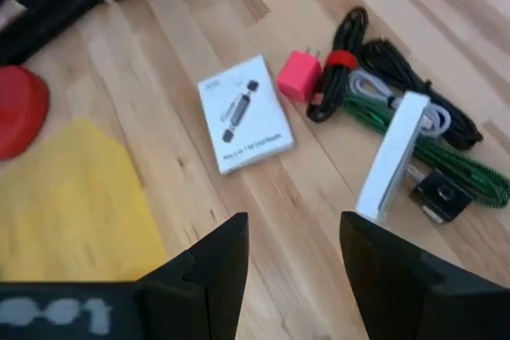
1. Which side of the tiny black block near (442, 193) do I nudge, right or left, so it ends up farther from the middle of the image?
left
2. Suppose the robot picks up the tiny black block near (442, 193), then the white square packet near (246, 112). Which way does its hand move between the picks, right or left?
left
